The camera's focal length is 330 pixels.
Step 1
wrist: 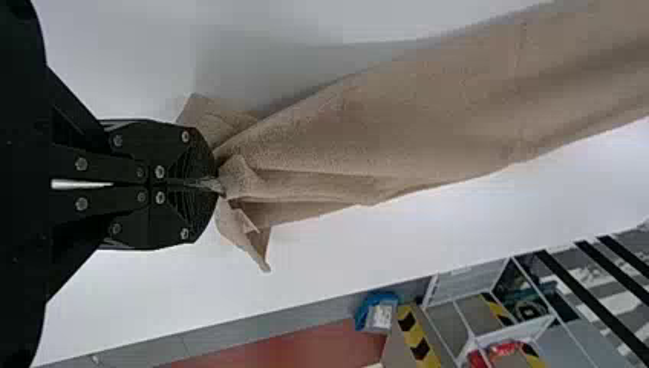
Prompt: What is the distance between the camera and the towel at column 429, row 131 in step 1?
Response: about 34.1 cm

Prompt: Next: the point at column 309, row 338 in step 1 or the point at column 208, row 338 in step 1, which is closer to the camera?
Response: the point at column 208, row 338 in step 1

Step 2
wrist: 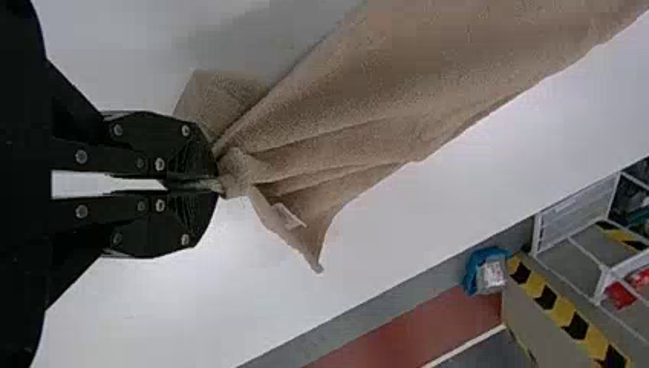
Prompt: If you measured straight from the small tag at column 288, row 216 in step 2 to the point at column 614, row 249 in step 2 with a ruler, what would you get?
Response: about 248.0 cm

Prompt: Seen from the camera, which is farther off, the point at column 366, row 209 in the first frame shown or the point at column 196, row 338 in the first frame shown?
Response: the point at column 196, row 338 in the first frame shown

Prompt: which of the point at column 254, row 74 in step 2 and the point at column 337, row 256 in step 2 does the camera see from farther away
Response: the point at column 337, row 256 in step 2

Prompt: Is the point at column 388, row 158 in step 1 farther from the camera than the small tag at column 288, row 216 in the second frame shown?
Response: yes

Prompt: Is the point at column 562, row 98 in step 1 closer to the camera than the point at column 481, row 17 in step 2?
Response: no

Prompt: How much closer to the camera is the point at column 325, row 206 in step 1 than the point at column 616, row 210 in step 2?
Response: 184.9 cm

